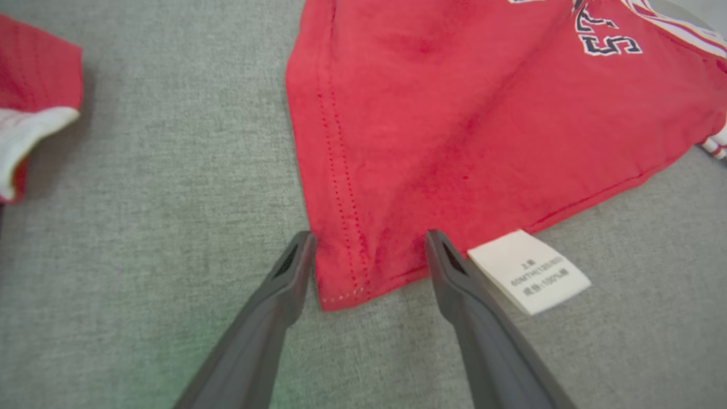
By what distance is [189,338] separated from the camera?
0.259 ft

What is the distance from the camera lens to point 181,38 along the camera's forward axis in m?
0.118

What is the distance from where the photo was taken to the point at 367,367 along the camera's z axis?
0.086m

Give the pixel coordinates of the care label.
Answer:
[528,273]

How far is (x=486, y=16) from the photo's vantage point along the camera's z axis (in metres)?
0.146

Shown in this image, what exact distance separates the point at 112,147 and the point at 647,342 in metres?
0.222

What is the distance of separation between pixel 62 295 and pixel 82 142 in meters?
0.050

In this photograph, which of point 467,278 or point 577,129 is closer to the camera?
point 467,278

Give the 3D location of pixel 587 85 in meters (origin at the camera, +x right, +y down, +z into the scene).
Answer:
(0.134, -0.068, 0.161)

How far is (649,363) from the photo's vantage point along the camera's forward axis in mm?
110

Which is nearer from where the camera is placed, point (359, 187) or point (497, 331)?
point (497, 331)

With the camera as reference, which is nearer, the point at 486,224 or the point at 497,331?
the point at 497,331

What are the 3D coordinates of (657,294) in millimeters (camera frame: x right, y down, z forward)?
(136, 44, 122)

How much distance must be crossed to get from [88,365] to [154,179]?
0.181 feet

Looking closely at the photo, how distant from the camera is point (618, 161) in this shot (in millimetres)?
139

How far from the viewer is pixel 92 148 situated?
0.091m

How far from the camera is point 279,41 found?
127mm

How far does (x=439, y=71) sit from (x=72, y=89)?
138 millimetres
